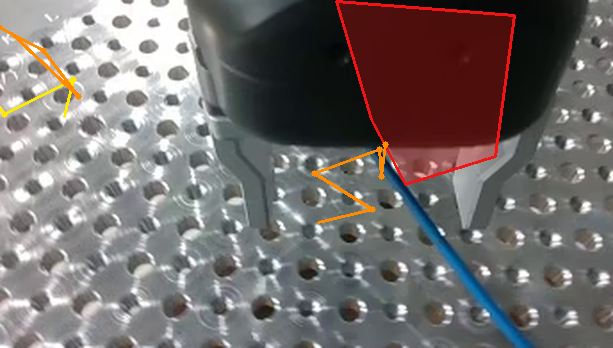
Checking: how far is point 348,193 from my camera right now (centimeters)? 19.9 cm or so.
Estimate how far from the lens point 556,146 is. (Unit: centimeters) Close to 21.2 cm.
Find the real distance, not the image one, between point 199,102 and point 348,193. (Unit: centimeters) Best guess: 7.2 cm.
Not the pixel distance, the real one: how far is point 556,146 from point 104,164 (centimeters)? About 17.4 cm.
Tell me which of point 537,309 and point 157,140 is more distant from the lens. Farther: point 157,140
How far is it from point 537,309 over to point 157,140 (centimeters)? roughly 15.0 cm
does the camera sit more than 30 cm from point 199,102 No.
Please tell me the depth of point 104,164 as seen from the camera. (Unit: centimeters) Depth: 20.4 cm.
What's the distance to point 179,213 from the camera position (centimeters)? Its depth is about 19.4 cm.
